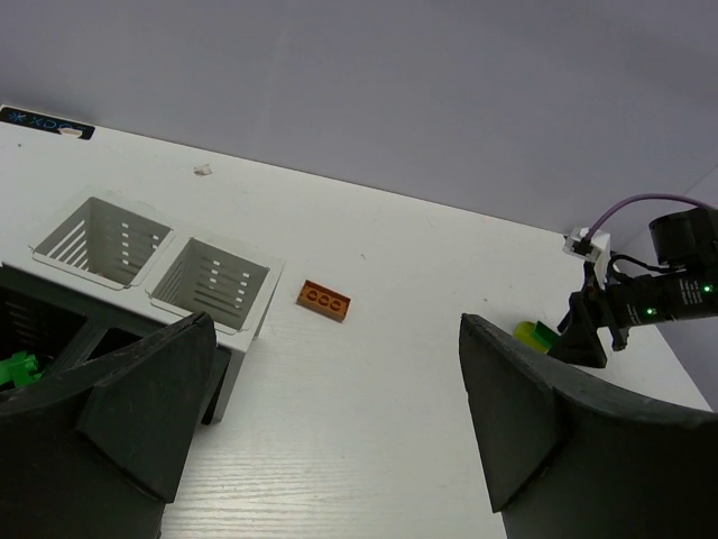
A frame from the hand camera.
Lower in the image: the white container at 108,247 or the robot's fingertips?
the robot's fingertips
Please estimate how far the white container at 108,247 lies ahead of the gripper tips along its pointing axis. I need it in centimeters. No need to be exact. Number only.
20
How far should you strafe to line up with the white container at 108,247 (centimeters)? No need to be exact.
left by 23
